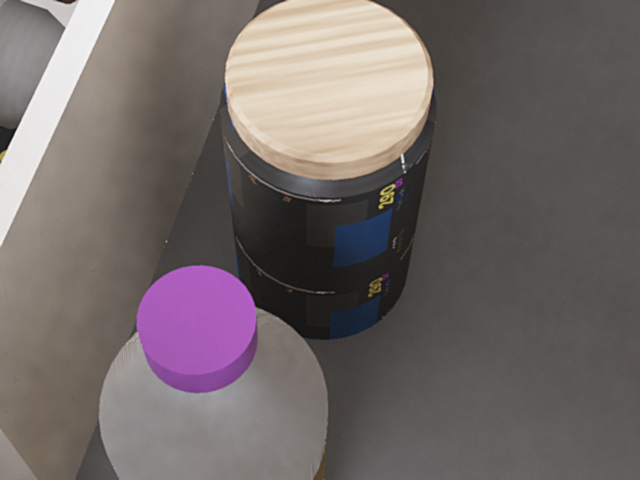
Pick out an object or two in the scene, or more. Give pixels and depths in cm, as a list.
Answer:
- bottle (213, 389): 28.8 cm

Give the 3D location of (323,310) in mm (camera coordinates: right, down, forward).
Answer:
(1, 30, 473)

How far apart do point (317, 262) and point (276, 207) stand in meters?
0.038

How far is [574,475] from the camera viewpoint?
480 millimetres

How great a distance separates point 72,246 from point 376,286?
0.131 m

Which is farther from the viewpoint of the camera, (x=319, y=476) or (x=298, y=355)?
(x=319, y=476)

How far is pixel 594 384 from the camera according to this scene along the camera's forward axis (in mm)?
499

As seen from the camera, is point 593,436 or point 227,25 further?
point 227,25

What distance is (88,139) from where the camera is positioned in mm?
389

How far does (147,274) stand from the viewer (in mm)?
510

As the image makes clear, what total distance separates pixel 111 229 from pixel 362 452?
0.144 m

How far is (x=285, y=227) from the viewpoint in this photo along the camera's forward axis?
41.6cm

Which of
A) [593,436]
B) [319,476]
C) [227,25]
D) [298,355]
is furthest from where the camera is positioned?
[227,25]

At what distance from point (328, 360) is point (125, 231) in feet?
0.359

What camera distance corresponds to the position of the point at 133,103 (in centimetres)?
42.9

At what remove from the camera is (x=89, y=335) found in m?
0.446

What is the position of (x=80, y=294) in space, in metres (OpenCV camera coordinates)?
(-0.089, 0.020, 0.422)

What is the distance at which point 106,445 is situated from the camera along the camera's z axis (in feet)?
1.090
